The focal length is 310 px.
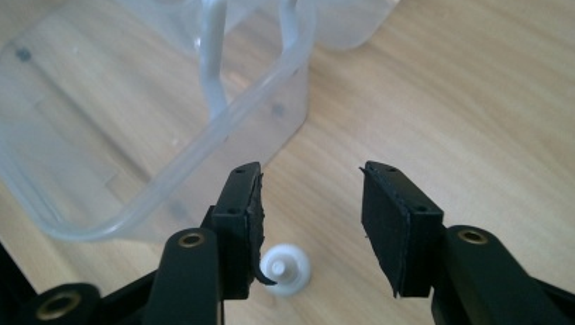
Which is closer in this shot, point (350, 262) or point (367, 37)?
point (350, 262)

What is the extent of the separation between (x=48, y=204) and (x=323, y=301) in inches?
7.06

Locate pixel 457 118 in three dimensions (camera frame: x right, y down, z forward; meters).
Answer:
(0.144, -0.037, 0.258)

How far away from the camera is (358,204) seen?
239 millimetres

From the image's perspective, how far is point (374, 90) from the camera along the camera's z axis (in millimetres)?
273

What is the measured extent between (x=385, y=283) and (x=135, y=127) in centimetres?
24.7

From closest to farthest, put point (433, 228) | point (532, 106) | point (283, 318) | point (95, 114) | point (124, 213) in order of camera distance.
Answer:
point (433, 228) → point (124, 213) → point (283, 318) → point (532, 106) → point (95, 114)

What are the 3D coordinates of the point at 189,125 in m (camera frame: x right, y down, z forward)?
(-0.087, -0.033, 0.274)

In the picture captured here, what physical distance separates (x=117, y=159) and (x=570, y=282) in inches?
14.17

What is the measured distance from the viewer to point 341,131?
26.2cm

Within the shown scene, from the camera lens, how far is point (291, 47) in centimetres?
17.4

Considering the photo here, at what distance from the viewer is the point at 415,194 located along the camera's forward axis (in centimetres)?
7.8

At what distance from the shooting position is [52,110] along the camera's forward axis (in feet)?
0.961

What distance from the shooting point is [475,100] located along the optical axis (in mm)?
263

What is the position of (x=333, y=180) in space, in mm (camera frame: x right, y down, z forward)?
(37, 15, 248)

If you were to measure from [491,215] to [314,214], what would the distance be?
133 mm

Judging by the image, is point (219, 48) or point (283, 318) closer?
point (283, 318)

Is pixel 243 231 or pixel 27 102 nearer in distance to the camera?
pixel 243 231

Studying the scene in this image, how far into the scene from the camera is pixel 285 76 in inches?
6.89

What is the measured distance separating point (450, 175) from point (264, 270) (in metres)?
0.163

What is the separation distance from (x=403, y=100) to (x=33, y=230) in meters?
0.333

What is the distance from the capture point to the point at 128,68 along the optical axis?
0.302 meters

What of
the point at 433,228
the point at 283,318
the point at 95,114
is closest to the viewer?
the point at 433,228
